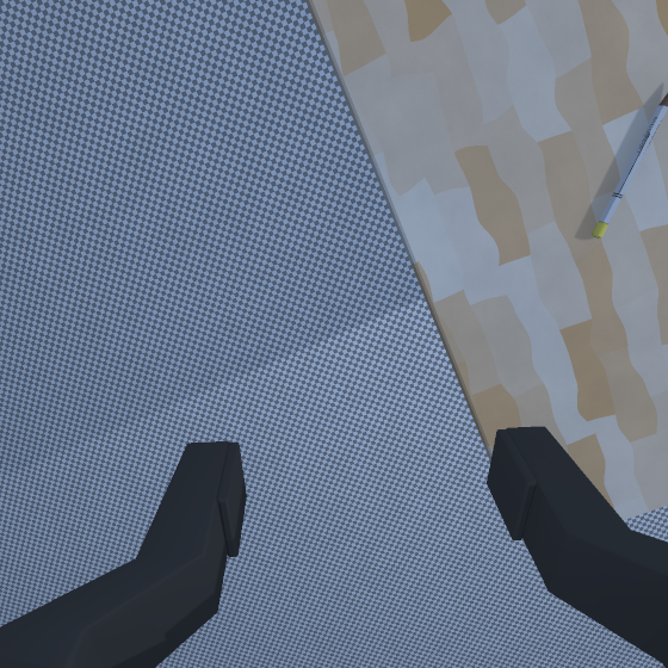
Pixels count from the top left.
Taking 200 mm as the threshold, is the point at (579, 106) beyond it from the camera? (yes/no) Yes.
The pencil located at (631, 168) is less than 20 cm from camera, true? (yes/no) No.
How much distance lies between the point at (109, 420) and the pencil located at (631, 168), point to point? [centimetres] 128.3 cm.
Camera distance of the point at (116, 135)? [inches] 41.9 in.
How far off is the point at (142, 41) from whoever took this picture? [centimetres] 101.3 cm.
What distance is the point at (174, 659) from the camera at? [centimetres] 145.8 cm.
